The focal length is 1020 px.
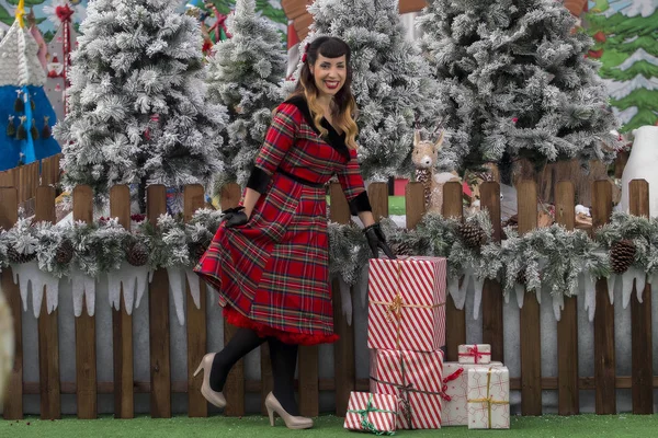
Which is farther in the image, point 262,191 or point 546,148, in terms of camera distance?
point 546,148

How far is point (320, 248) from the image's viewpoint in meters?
4.62

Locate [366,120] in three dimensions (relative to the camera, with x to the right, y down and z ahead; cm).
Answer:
(21, -54, 564)

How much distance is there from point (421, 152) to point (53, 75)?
26.9ft

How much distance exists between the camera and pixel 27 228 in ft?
15.7

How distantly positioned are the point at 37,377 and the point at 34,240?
69 cm

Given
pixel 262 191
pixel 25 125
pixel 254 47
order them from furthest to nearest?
pixel 25 125
pixel 254 47
pixel 262 191

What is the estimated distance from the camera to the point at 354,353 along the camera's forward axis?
16.1 ft

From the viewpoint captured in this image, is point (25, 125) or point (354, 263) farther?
point (25, 125)

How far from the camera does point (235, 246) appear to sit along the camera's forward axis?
4523 millimetres

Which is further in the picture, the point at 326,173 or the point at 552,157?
the point at 552,157

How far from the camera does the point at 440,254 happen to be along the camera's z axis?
4781 mm

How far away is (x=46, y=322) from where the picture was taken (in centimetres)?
488

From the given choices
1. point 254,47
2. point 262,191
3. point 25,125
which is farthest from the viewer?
point 25,125

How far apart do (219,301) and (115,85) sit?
170cm

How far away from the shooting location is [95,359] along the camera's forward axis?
488 cm

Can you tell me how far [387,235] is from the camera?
15.9ft

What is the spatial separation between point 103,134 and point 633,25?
1369 centimetres

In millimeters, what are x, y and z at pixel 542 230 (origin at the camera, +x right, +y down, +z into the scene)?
(997, 54, 4770)

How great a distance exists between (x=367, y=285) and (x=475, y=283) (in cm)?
51

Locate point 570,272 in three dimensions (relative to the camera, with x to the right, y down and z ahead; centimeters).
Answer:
(112, 25, 474)

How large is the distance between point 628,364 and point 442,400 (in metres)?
0.97

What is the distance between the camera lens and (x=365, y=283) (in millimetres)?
4879
